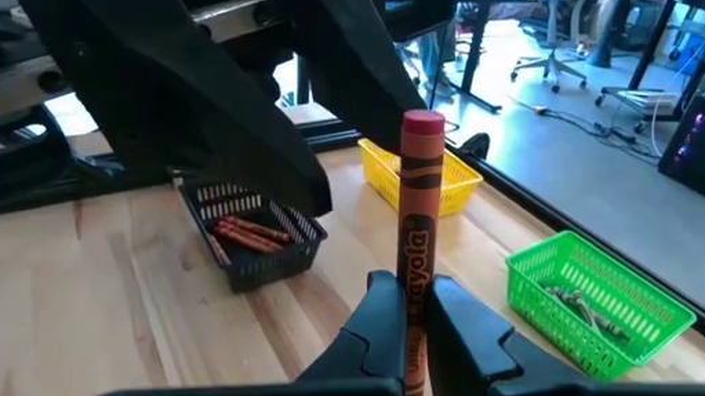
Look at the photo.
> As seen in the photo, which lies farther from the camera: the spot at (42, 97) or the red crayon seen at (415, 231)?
It's the spot at (42, 97).
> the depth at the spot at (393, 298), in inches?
I'd say 3.5 inches.
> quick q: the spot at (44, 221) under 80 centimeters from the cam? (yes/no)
yes
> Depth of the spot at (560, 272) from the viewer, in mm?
It's roughly 503 millimeters from the lens.
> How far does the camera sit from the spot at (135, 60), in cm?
Maybe 10.4 centimeters.
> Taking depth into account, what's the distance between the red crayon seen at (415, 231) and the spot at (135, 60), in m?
approx 0.073 meters
